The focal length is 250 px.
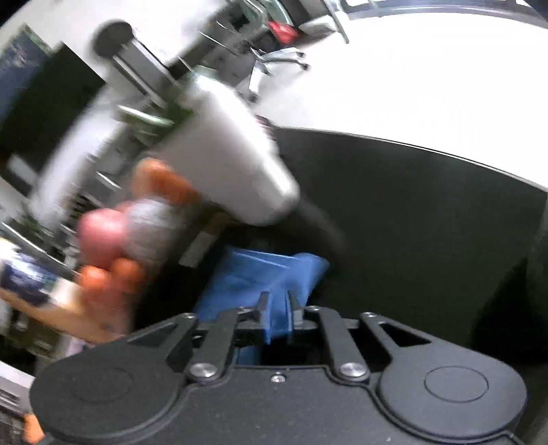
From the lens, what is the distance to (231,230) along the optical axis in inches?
10.31

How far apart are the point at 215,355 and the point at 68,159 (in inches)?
93.05

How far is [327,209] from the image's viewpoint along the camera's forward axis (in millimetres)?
207

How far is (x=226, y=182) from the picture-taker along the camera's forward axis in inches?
7.71

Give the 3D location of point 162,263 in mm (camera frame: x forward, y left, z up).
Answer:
(268, 132, -32)

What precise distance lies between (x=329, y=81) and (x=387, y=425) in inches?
55.82

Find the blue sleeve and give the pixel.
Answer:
(253, 277)

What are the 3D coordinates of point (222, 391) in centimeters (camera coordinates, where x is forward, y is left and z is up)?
(4.8, 1.3, -3.5)

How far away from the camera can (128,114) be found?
14.0cm

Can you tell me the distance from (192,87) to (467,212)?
20.8 cm

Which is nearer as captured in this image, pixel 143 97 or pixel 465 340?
pixel 465 340

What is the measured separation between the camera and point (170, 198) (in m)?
0.258

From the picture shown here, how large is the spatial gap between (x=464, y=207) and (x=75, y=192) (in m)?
2.274

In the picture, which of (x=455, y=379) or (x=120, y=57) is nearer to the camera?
(x=455, y=379)

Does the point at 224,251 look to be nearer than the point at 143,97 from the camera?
Yes

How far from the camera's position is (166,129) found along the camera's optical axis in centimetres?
14.9

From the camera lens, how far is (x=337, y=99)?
3.394 feet

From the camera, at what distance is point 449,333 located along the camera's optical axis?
0.113 metres
